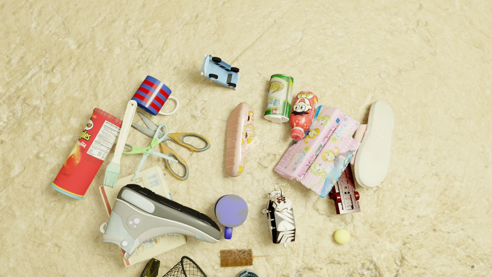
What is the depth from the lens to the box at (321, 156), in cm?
91.9
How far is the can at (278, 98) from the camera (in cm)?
95.7
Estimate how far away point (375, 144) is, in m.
0.932
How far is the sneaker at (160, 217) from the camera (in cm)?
81.3
